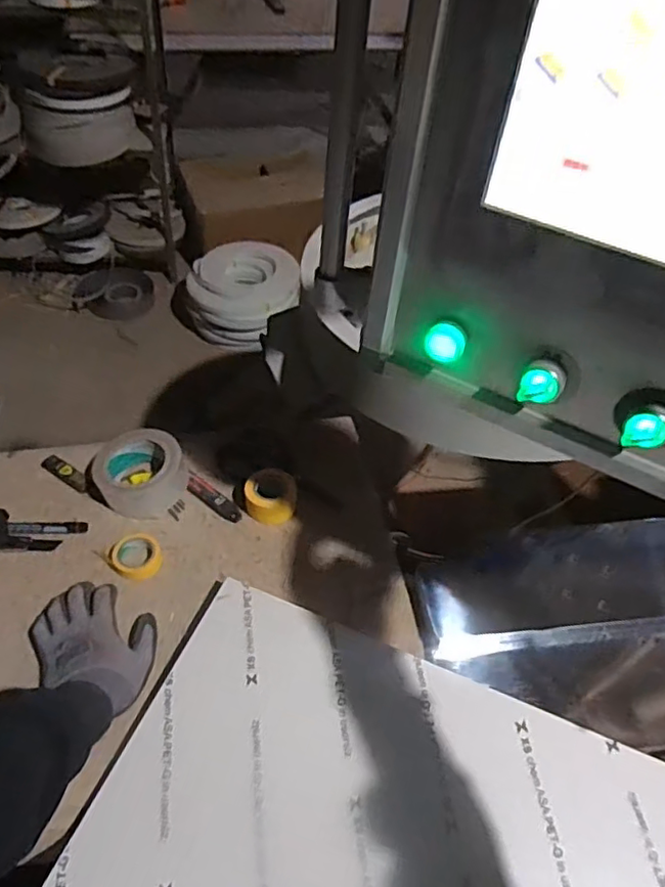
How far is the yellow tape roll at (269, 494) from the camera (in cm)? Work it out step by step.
Edges: (270, 469), (270, 526)
Actual size parallel to the image plane ≈ 7.3 cm
Size in pixels = 526 - 469 = 57 px
Focal length ≈ 620 px
Depth = focal length · actual size / size in pixels = 620 · 7.3 / 57 = 79.4 cm
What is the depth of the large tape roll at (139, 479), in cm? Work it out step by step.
Edges: (89, 473), (189, 473)
Actual size parallel to the image plane ≈ 12.9 cm
Size in pixels = 189 - 89 = 100 px
Depth = focal length · actual size / size in pixels = 620 · 12.9 / 100 = 80.0 cm
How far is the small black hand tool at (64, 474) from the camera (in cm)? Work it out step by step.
Edges: (41, 461), (88, 491)
Actual size parallel to the image plane ≈ 7.5 cm
Size in pixels = √((88 - 41)² + (491 - 461)²) = 56 px
Depth = focal length · actual size / size in pixels = 620 · 7.5 / 56 = 83.0 cm
